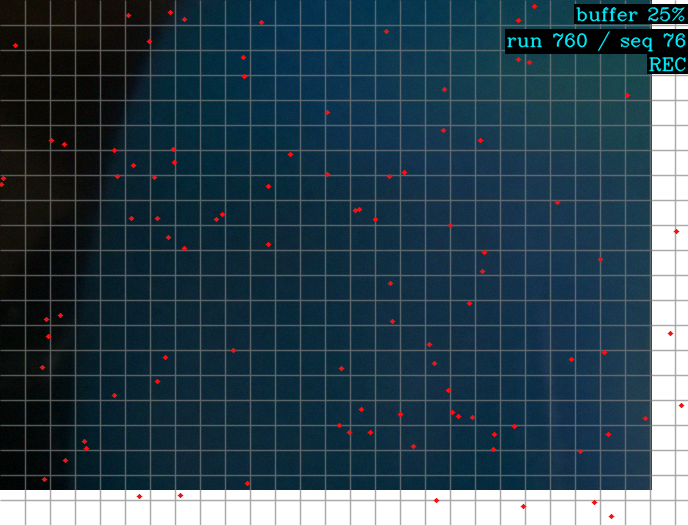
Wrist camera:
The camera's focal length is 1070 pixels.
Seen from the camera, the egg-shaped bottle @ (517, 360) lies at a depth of 75 millimeters.
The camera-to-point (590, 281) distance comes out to 76 millimeters.
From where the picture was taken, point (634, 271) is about 76 millimeters away.
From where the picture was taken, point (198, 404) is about 79 millimeters away.
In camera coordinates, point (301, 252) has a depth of 80 millimeters.
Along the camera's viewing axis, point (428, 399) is 75 millimeters out.
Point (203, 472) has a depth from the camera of 77 millimeters.
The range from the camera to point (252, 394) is 78 millimeters.
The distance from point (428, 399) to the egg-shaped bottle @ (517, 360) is 7 millimeters.
